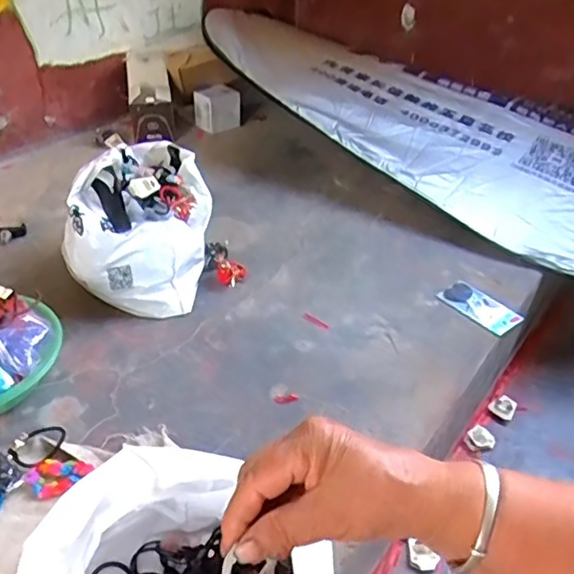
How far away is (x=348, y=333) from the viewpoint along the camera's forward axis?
0.964 metres

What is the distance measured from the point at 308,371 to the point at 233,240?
407 millimetres

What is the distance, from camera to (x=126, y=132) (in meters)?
1.657

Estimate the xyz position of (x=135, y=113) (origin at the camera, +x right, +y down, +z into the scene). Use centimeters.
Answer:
(-40.2, -45.9, 151.3)

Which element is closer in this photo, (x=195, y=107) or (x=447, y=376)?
(x=447, y=376)

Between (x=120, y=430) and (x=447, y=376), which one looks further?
(x=447, y=376)

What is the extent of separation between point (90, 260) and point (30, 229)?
0.325 m

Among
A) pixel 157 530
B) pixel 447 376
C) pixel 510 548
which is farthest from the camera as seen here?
pixel 447 376

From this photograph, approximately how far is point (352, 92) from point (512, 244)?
659 millimetres

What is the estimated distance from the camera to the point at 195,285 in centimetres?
103.1

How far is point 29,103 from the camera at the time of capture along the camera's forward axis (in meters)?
1.449

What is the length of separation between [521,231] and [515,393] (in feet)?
1.069

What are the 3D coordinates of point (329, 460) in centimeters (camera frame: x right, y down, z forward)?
(2.3, 9.3, 30.5)

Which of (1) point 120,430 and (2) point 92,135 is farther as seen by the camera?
(2) point 92,135

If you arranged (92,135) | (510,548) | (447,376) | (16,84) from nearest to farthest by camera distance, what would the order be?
(510,548) < (447,376) < (16,84) < (92,135)

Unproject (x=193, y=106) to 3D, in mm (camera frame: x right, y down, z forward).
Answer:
(-280, -540, 1709)

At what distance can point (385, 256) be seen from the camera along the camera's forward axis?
1.136 metres

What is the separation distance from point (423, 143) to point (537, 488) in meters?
1.180

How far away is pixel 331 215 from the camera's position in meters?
1.237

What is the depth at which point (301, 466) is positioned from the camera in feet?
1.000

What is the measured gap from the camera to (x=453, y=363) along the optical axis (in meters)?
0.917

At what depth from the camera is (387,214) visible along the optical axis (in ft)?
4.235

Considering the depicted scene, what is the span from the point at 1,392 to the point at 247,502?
568 mm
